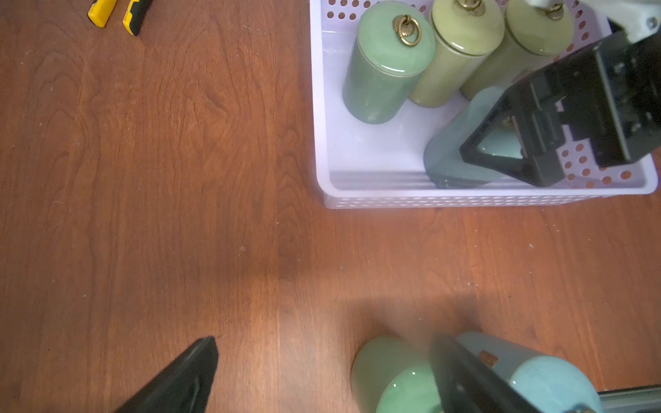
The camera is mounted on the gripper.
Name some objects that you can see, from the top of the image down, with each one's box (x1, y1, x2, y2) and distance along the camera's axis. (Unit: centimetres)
white plastic basket: [310, 0, 658, 209]; 29.0 cm
yellow-green canister: [409, 0, 505, 107]; 23.2 cm
yellow-green canister: [461, 0, 574, 99]; 24.4 cm
green canister: [343, 1, 435, 124]; 21.8 cm
green canister: [351, 336, 442, 413]; 17.6 cm

